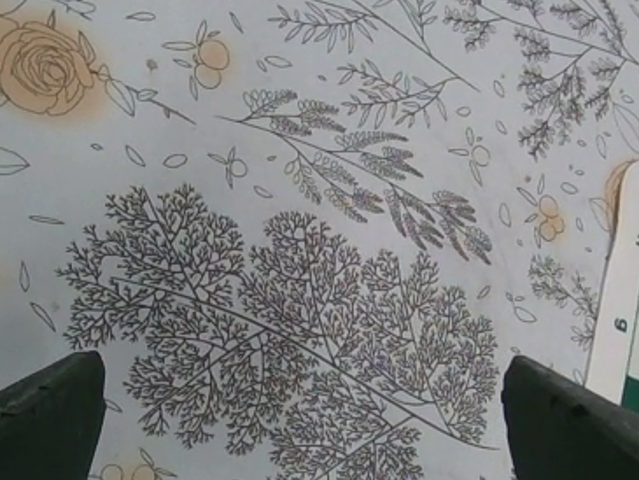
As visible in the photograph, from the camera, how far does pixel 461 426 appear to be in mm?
239

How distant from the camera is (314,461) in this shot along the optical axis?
21.4cm

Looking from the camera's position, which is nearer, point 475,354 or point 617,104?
point 475,354

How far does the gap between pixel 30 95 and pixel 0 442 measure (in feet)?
0.397

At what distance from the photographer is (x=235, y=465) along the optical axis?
20.2 centimetres

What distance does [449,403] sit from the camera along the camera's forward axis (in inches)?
9.39

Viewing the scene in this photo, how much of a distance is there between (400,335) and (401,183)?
0.053m

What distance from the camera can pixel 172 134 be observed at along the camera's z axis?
0.686ft

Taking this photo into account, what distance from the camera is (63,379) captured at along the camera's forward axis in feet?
0.415

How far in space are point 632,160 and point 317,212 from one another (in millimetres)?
155

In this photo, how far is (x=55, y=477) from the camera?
12.0 centimetres

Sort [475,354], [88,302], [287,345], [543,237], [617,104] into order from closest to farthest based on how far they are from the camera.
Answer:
[88,302] < [287,345] < [475,354] < [543,237] < [617,104]

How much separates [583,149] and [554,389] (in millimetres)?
192

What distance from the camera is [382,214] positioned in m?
0.238

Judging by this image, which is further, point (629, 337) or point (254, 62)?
point (629, 337)

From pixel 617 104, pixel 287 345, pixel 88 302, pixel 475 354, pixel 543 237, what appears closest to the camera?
pixel 88 302

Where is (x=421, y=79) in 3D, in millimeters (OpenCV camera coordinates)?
(37, -58, 253)

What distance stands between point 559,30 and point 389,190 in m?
0.112

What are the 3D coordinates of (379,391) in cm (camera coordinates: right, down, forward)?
(2.0, 5.1, 22.7)

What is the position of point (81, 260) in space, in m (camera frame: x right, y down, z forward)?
(-0.067, 0.006, 0.192)

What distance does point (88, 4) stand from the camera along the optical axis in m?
0.204

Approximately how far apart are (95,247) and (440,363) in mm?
123
